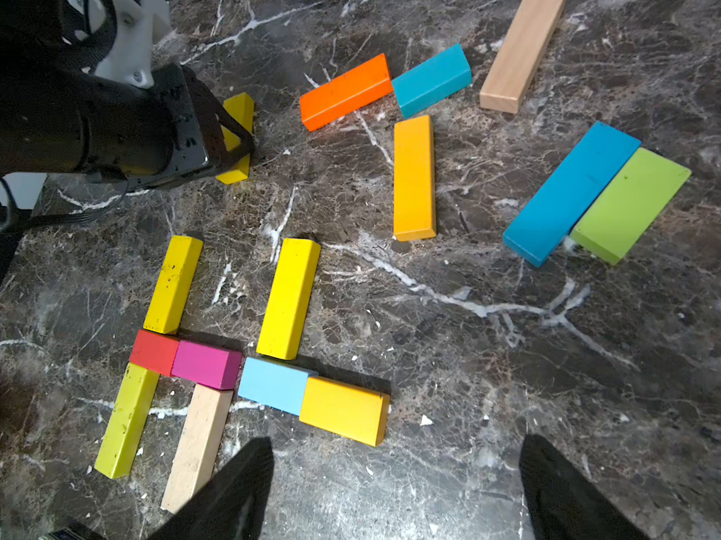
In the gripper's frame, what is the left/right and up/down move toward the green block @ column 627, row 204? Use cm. right 13.7 cm; up 4.4 cm
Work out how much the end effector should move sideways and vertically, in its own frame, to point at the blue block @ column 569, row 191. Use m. right 0.110 m; up 0.048 m
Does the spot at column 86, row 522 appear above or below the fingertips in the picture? below
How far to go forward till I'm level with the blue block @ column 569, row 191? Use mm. 131 mm
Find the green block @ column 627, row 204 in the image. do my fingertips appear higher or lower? lower
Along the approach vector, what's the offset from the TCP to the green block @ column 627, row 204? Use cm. 11.6 cm
